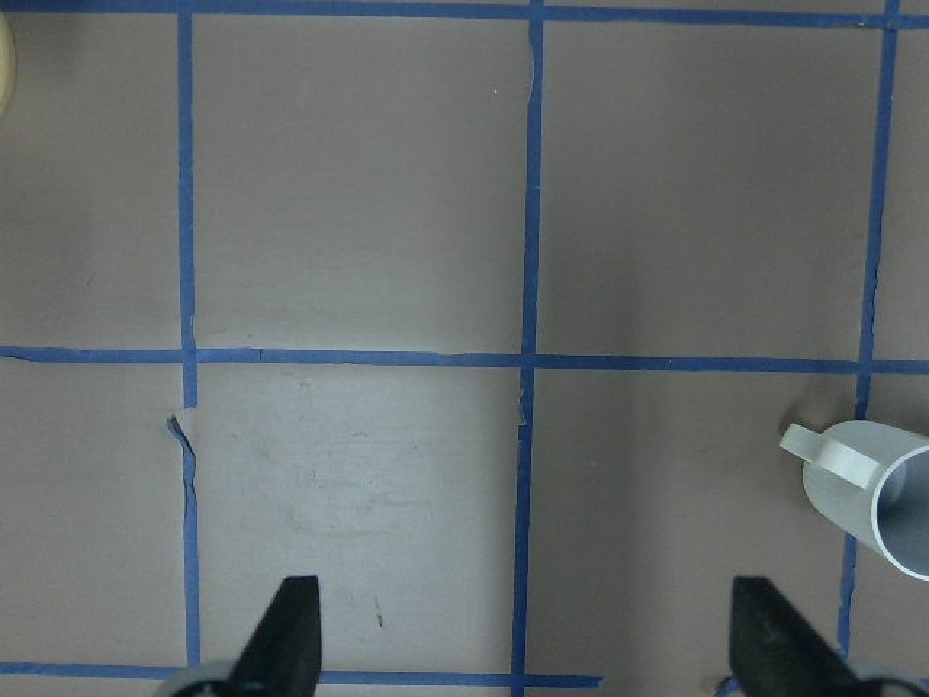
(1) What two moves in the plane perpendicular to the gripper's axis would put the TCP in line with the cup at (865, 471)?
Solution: It's 22 cm right and 4 cm down in the gripper's frame.
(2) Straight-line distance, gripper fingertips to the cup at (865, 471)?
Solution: I'd put it at 33 cm.
